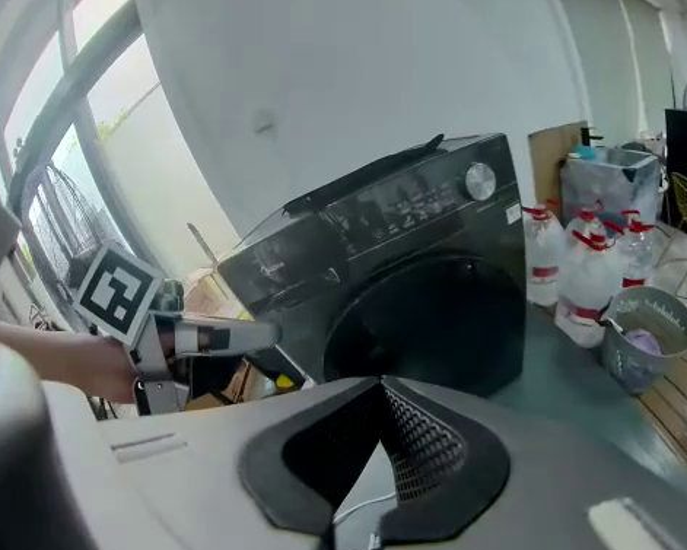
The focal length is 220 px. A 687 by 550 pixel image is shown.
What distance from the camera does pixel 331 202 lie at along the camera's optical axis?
0.33 m

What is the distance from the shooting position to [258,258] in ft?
1.22

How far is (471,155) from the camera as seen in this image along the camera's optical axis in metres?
0.30

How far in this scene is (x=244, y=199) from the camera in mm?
1032

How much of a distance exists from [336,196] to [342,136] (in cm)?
77.1

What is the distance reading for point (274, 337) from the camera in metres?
0.23

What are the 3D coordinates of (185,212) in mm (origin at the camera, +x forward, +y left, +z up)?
(1327, 1052, 403)

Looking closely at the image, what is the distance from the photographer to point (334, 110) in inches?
34.00

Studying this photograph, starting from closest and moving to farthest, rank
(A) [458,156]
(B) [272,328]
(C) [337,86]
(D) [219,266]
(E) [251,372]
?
(B) [272,328] → (A) [458,156] → (D) [219,266] → (C) [337,86] → (E) [251,372]

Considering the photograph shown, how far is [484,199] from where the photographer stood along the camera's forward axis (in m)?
0.33

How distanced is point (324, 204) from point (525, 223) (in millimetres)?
1014

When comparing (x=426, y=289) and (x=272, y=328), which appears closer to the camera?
(x=272, y=328)

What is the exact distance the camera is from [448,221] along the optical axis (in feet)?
1.14

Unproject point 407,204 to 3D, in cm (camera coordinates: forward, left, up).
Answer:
(33.2, -10.0, 11.3)

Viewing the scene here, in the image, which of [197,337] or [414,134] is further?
[414,134]

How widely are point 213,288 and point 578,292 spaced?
1.92 metres

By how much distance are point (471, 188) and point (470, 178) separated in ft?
0.06
